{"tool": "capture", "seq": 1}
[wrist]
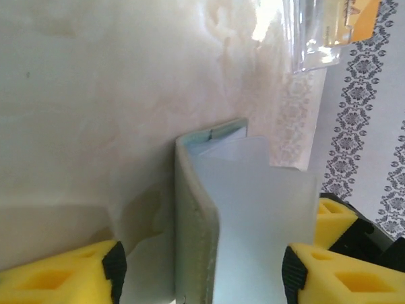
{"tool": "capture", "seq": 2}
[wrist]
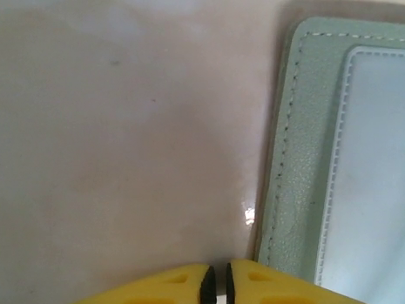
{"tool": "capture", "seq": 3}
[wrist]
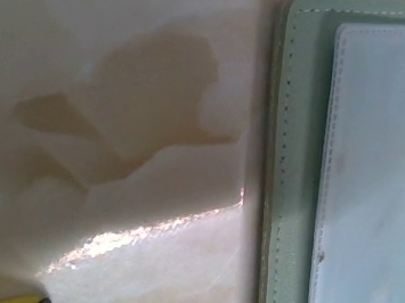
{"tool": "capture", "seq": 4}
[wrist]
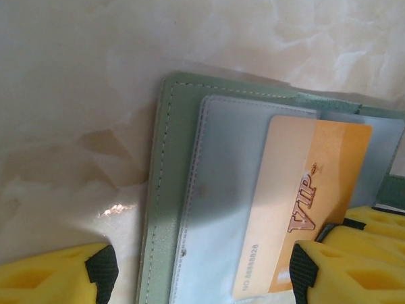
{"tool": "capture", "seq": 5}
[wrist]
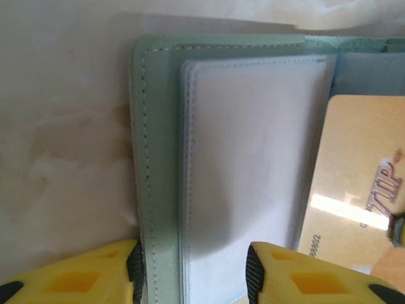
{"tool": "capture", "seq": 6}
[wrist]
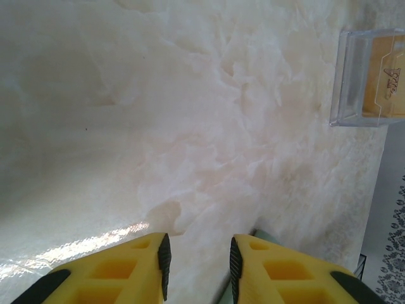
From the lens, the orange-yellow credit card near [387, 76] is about 0.29 m away.
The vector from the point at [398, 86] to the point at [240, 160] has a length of 0.24 m.
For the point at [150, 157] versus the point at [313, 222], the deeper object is the point at [313, 222].
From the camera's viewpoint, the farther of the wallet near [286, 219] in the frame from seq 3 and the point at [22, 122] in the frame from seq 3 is the wallet near [286, 219] in the frame from seq 3.
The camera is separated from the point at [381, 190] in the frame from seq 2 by 0.10 m.
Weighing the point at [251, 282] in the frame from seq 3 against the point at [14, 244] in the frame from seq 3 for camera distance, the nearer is the point at [14, 244] in the frame from seq 3.
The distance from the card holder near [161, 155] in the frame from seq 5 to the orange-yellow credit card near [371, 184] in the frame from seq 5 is 0.08 m.
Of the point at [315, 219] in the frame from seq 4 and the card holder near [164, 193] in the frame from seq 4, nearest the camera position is the card holder near [164, 193] in the frame from seq 4.
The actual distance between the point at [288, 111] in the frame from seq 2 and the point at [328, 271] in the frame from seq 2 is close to 0.05 m.
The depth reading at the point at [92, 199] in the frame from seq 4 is 0.08 m.
